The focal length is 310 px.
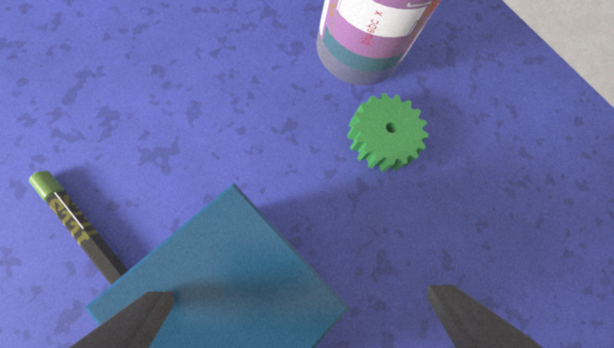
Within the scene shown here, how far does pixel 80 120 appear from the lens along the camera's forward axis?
0.560 ft

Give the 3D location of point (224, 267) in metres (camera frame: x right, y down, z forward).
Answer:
(-0.027, 0.031, 0.103)

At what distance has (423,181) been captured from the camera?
0.607ft

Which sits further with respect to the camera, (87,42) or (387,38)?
(87,42)

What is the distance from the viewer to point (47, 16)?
0.611 feet

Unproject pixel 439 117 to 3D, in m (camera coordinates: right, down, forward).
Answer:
(0.085, -0.037, 0.199)

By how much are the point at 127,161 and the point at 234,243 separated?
0.101m

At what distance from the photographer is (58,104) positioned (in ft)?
0.564

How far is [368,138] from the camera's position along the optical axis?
0.173m

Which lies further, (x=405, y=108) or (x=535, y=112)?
(x=535, y=112)

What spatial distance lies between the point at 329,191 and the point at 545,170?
142 mm

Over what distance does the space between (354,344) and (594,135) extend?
0.211 m

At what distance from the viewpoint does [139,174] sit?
16.6 centimetres

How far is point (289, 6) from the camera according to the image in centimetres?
21.0

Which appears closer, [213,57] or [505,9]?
[213,57]

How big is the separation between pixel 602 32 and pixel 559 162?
1571 millimetres

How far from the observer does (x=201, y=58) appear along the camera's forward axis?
0.191 m
